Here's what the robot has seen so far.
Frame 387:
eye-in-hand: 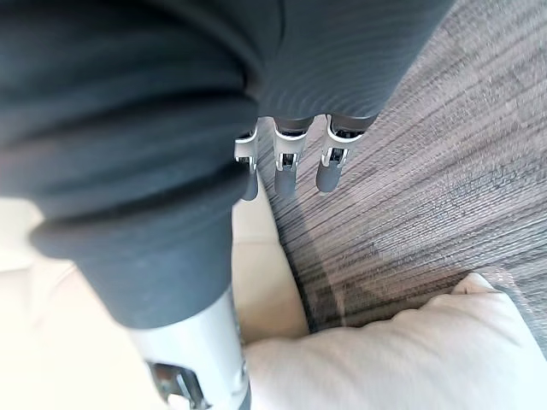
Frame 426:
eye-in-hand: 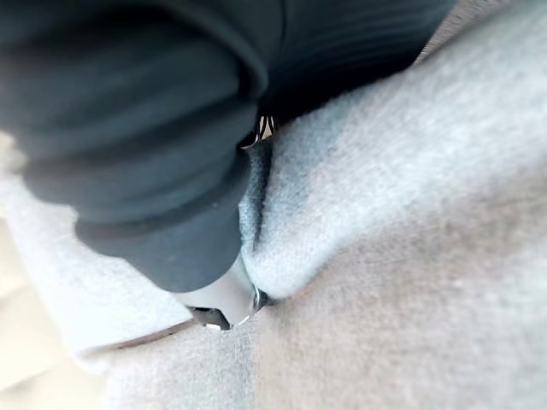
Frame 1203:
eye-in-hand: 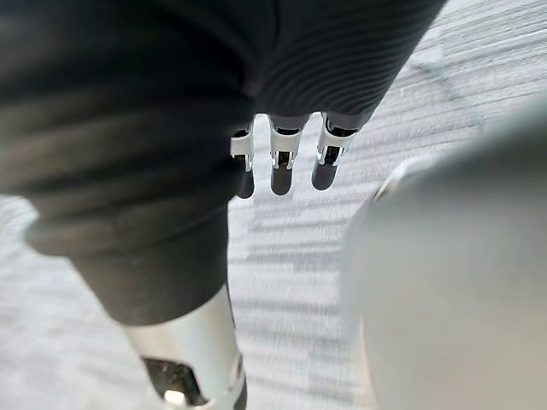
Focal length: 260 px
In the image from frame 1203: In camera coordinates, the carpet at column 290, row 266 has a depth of sixty-five centimetres.
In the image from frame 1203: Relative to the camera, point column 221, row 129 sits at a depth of six centimetres.
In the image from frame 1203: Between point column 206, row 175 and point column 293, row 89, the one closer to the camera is point column 206, row 175.
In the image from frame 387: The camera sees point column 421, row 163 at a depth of thirty-six centimetres.
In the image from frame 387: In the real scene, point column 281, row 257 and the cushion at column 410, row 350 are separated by twenty-eight centimetres, point to point.
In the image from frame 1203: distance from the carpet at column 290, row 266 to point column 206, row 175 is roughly sixty-one centimetres
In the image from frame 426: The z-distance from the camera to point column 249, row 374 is nine centimetres.
